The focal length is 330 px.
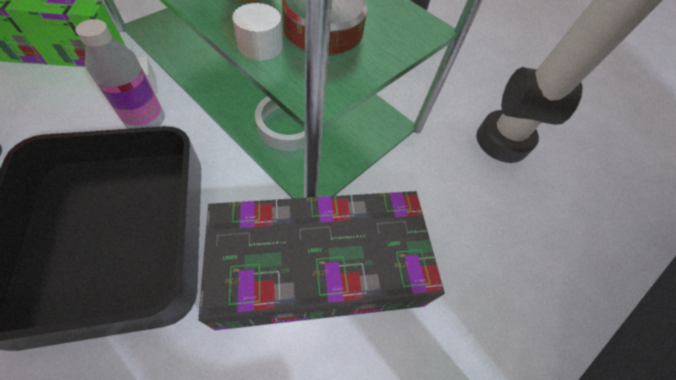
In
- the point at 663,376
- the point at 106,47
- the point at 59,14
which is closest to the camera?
the point at 663,376

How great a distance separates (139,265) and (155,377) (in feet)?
0.40

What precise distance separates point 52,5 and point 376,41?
458 millimetres

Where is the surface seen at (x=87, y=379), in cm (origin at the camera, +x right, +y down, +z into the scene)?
(-24.3, 18.4, 31.9)

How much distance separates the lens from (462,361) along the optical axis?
0.36 meters

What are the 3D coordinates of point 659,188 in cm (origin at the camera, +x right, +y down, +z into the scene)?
(49.6, -0.3, 50.8)

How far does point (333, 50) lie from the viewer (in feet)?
1.07

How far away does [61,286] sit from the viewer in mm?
356

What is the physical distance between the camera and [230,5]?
0.36 m

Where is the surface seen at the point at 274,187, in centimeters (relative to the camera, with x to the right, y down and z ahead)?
(-8.6, -0.4, 44.6)

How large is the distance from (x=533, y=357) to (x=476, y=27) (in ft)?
2.02

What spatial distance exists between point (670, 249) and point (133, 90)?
0.75m

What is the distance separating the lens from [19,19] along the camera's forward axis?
456mm

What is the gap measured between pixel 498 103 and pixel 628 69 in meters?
0.33

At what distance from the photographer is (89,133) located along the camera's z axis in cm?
39.9

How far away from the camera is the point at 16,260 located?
36.4 centimetres

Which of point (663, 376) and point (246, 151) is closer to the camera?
point (663, 376)

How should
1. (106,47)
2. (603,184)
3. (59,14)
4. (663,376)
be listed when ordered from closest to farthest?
(663,376) → (106,47) → (59,14) → (603,184)

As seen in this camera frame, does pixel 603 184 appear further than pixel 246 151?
Yes

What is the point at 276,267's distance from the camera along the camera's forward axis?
0.32m

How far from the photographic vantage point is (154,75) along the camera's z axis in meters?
0.52

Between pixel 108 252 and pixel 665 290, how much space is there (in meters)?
0.66
